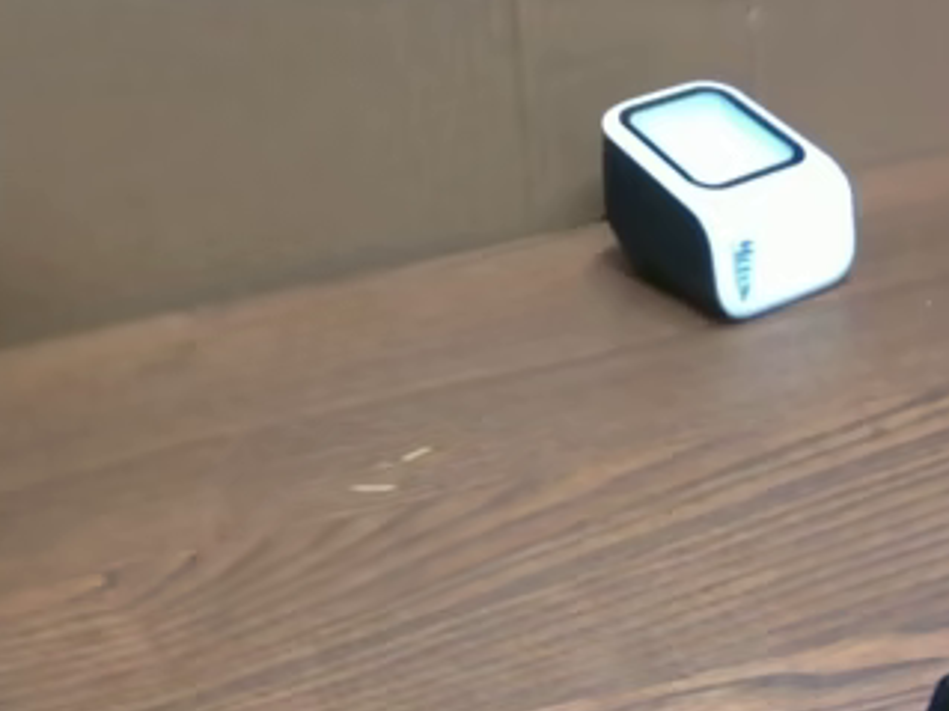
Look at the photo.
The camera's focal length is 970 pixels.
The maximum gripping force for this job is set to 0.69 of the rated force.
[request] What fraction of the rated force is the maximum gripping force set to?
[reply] 0.69 of the rated force
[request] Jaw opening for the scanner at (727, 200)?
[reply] roughly 4.6 in
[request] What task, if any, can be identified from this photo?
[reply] No definite task can be identified, as the photo only shows a wooden surface and the item resting on it.
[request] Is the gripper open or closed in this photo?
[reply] This cannot be determined, because too little of the gripper is visible.
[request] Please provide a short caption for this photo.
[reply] White and black device on a wooden surface
